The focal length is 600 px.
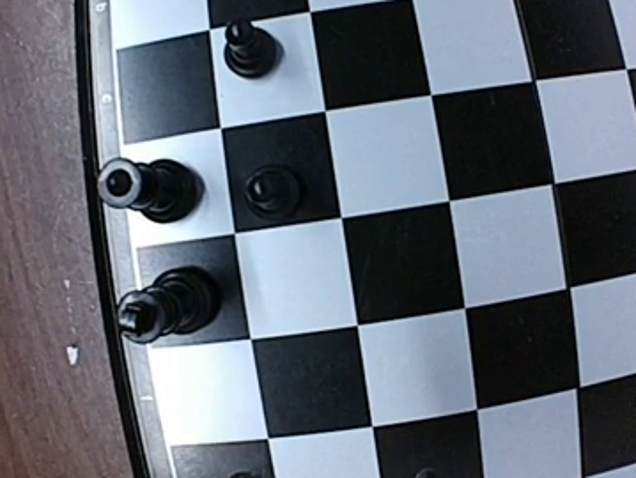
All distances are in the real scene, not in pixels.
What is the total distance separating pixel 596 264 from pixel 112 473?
177mm

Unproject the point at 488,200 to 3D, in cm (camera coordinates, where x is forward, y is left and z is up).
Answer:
(17.0, -4.9, 1.1)

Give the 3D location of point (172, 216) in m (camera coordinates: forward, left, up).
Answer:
(0.172, 0.042, 0.006)

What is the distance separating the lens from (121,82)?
0.18 meters

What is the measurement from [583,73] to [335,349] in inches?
4.42

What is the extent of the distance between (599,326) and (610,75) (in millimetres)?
78

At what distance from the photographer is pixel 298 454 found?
17.6 centimetres

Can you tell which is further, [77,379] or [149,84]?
[77,379]

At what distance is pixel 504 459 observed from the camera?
171mm

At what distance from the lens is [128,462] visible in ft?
0.65

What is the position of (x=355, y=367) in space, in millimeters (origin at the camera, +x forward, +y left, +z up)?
(174, -11, -38)

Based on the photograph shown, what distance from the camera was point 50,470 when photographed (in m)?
0.20

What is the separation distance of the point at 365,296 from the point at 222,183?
0.175 feet

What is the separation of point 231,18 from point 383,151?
0.06m

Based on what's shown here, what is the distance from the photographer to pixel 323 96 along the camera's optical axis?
0.17 m

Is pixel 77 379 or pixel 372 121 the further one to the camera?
pixel 77 379

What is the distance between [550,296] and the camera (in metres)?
0.17

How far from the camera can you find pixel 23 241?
0.650 ft

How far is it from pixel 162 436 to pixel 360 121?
114mm

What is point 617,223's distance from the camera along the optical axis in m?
0.17
